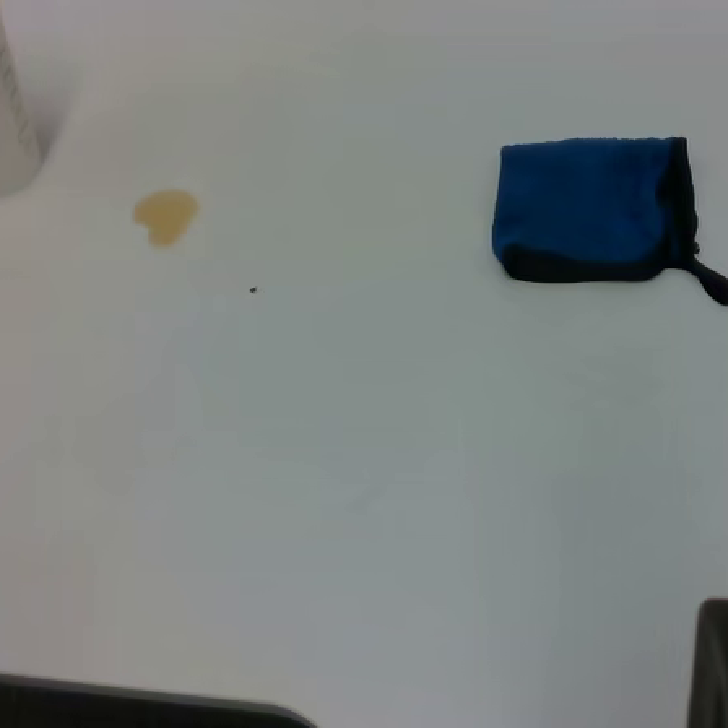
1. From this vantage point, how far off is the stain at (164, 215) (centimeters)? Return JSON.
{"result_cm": 64}
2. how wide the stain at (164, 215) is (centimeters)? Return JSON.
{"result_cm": 4}
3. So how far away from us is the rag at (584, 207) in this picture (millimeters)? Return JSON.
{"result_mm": 622}
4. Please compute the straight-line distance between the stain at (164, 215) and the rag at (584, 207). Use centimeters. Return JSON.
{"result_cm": 27}
